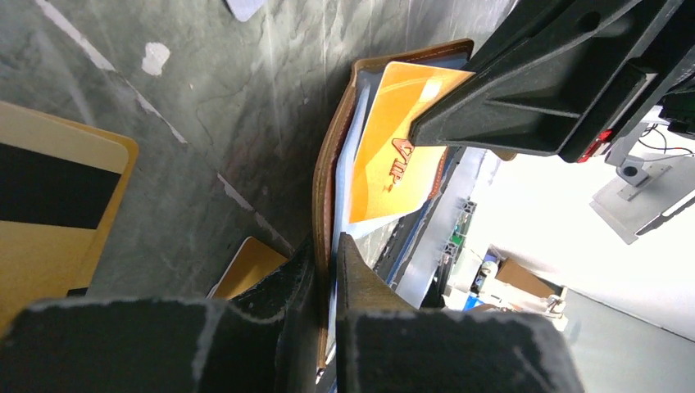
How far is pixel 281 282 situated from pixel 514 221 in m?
1.984

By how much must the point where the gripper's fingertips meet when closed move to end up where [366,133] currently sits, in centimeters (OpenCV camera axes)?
(1.5, -4.6, 0.4)

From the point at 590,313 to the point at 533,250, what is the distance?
69.7cm

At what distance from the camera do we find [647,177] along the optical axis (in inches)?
29.74

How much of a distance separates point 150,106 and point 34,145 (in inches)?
0.97

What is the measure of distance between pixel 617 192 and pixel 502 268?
1606 mm

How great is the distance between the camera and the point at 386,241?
1.032ft

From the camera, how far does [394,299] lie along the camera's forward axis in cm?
8.1

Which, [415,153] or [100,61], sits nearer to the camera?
[100,61]

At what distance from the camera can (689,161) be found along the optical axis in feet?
2.185

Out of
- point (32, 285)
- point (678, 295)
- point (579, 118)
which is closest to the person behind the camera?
point (32, 285)

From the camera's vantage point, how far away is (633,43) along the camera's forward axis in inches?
5.58

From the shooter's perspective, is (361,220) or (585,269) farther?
(585,269)

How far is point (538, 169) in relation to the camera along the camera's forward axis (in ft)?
4.477

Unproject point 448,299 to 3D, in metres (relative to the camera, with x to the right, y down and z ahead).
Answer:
(0.340, 0.335, 1.176)

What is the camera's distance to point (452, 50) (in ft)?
0.595

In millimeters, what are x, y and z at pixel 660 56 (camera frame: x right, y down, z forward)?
(136, -61, 152)

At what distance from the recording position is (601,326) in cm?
223.3

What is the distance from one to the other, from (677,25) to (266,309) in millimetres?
196

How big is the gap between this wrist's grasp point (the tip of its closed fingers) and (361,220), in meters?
0.031

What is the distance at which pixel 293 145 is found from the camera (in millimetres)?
134

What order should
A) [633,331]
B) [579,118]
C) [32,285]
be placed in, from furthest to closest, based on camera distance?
[633,331] → [579,118] → [32,285]

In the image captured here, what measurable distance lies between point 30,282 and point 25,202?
0.017 metres

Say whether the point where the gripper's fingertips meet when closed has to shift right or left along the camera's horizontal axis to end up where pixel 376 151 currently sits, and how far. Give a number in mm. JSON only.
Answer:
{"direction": "right", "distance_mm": 20}

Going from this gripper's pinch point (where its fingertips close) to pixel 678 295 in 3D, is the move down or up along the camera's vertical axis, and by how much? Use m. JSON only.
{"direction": "down", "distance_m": 0.470}

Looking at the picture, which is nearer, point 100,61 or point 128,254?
point 100,61

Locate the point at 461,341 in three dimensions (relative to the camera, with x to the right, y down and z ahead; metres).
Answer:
(0.010, 0.013, 0.032)
